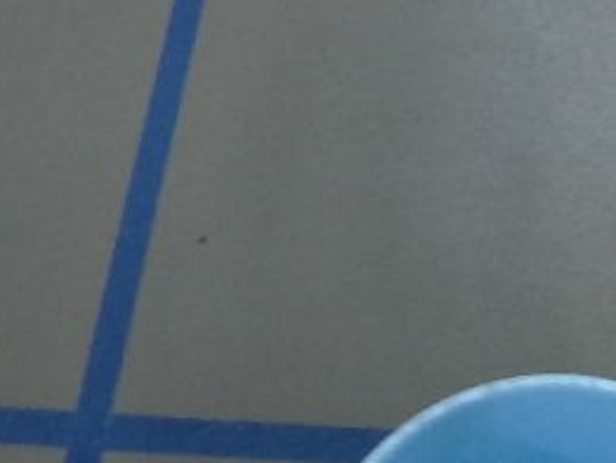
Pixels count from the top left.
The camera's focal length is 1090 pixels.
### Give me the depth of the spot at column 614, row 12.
13.3 inches.

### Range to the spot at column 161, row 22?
14.2 inches.

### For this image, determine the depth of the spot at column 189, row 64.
13.9 inches.

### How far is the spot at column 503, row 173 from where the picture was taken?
12.7 inches.

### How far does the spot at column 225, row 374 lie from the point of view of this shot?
12.3 inches.

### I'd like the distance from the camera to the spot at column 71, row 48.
14.2 inches.

